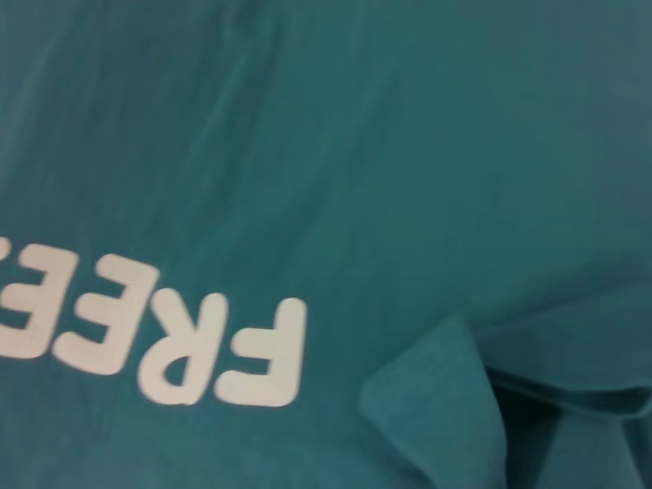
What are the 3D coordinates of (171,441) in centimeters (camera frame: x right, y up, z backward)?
(-6.5, -7.9, -25.4)

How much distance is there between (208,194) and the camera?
0.301 m

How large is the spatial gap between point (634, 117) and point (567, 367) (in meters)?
0.123

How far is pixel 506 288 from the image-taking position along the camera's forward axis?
0.260 metres

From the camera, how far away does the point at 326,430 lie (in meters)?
0.248

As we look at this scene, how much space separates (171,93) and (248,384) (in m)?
0.165

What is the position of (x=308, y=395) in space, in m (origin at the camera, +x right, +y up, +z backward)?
(-0.010, -0.061, -0.254)

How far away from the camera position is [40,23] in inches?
14.41

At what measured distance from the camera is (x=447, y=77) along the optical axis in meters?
0.310

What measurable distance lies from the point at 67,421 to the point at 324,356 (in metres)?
0.112

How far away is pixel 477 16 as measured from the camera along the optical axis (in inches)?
12.75

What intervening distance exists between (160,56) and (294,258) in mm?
148

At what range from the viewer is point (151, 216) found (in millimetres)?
300

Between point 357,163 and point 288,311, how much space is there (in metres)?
0.080

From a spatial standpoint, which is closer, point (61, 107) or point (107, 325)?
point (107, 325)

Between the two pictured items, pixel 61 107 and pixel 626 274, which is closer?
pixel 626 274

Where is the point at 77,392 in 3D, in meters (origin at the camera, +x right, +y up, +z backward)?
(-0.109, -0.062, -0.268)

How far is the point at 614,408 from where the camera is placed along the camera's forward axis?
23.4cm

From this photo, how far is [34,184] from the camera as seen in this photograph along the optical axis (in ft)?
1.042

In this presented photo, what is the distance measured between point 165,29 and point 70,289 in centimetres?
15.8
